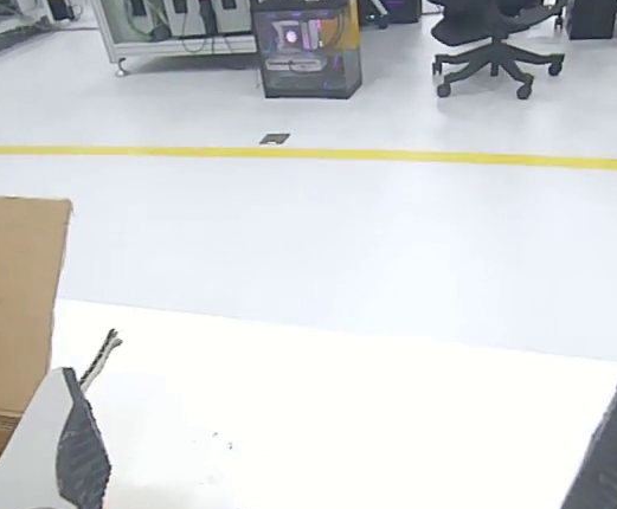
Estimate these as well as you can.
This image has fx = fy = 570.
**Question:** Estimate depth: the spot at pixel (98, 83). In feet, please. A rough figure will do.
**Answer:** 11 feet.

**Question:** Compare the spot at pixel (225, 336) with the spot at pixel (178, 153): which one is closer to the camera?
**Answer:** The spot at pixel (225, 336).

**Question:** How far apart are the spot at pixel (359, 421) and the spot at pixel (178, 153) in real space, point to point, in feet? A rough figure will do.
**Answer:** 7 feet.

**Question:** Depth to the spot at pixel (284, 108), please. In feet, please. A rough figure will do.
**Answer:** 9 feet.

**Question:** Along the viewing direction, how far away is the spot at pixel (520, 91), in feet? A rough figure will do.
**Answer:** 8 feet.

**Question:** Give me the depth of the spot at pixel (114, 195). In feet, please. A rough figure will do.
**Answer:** 7 feet.

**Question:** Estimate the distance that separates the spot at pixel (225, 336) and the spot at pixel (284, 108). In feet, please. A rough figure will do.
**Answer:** 8 feet.

